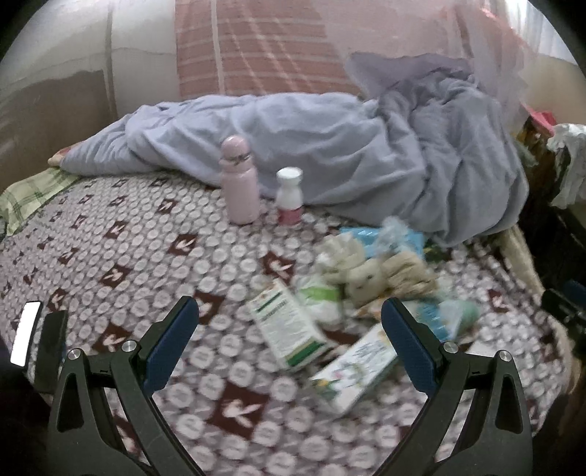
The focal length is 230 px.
Seen from the camera, of the pink bottle seen at (240, 179) and the green-and-white carton seen at (289, 326) the further one is the pink bottle.
Of pixel (358, 281) and the small white pill bottle seen at (289, 196), the lower depth value goes to pixel (358, 281).
From the viewpoint, pixel (211, 216) is farther than pixel (281, 320) by approximately 222mm.
Measured in 3D, the distance from the bed sheet seen at (121, 256) to the small white pill bottle seen at (289, 196) is 350mm.
The 3D distance between the green-and-white carton seen at (289, 326) and the pink bottle seen at (240, 179) comes to 263mm.
From the viewpoint of this photo, the bed sheet seen at (121, 256) is 351mm away.
